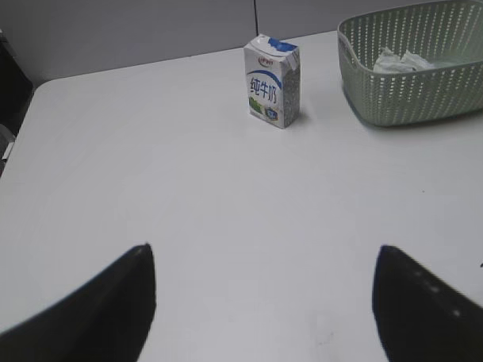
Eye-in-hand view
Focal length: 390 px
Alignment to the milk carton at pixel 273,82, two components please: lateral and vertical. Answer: Relative to where the gripper currently aims, the milk carton at pixel 273,82 lies 19mm right and 3mm up.
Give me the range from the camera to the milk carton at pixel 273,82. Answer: The milk carton at pixel 273,82 sits 482mm from the camera.
